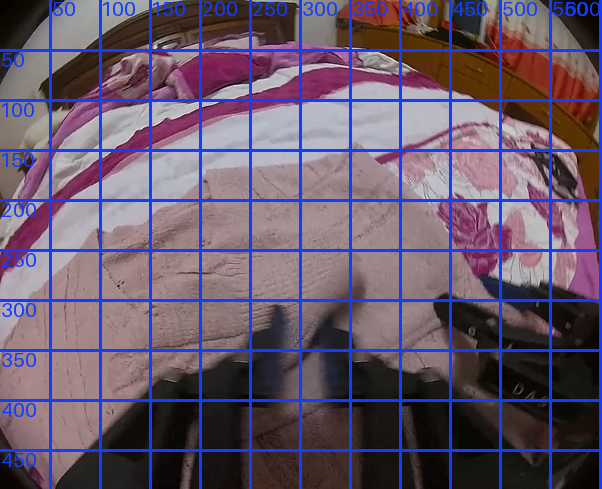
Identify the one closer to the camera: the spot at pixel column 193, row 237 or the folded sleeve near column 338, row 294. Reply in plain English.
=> Going with the folded sleeve near column 338, row 294.
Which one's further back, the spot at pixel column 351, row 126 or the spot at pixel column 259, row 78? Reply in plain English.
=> That's the spot at pixel column 259, row 78.
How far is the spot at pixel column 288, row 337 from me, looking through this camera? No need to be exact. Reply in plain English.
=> It's about 0.11 meters away.
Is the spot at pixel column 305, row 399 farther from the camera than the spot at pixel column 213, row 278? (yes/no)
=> No.
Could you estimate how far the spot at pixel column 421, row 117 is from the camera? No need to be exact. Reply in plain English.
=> Approximately 0.28 meters.
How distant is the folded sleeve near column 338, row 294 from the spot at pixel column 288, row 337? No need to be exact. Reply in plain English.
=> Somewhere around 0.04 meters.
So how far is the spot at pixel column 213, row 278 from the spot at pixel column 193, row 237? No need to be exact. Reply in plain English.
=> roughly 0.06 meters
